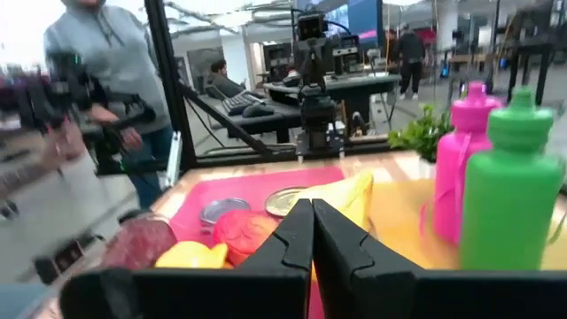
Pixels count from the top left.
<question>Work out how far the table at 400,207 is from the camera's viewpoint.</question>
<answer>around 0.427 meters</answer>
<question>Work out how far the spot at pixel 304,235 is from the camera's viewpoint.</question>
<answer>around 0.074 meters</answer>
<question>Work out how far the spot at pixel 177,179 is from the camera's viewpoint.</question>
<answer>around 0.718 meters</answer>
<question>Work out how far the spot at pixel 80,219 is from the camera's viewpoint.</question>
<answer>around 2.294 meters</answer>
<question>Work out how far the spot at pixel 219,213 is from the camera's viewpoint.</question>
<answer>around 0.464 meters</answer>
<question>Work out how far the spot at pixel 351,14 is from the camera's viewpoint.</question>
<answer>around 1.023 meters</answer>
